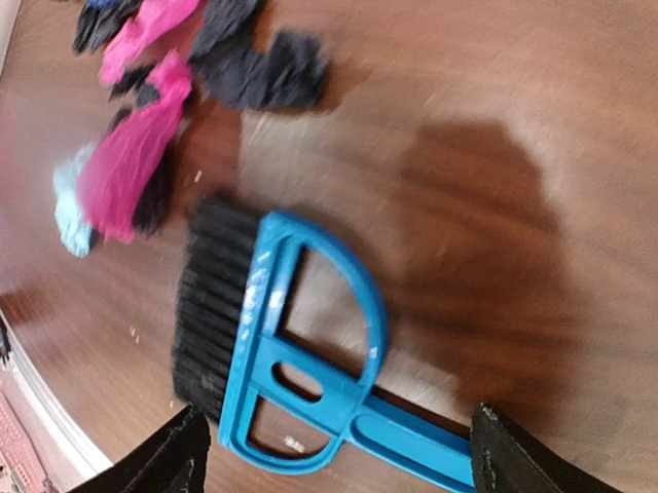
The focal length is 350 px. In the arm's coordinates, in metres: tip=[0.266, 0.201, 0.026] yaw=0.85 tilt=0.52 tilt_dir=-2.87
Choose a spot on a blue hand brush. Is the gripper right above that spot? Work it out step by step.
Blue hand brush: pixel (243, 254)
Going straight down, the gripper lands at: (357, 407)
Gap right in the image ≈ -0.039 m
Gap up in the image ≈ 0.048 m
Image right, in the arm's axes = (cos(yaw), sin(yaw)) = (cos(0.85), sin(0.85)) = (0.660, 0.751)
Image up, in the arm's axes = (-sin(yaw), cos(yaw)) = (-0.751, 0.660)
Move = gap right * image right + gap up * image up = -0.039 * (0.660, 0.751) + 0.048 * (-0.751, 0.660) = (-0.062, 0.002) m
Target = tip + move = (0.266, 0.201) + (-0.062, 0.002) = (0.204, 0.203) m
Distance to move = sqrt((-0.062)^2 + 0.002^2) = 0.062 m
Lined up (within 0.02 m)? 0.062 >= 0.02, so no
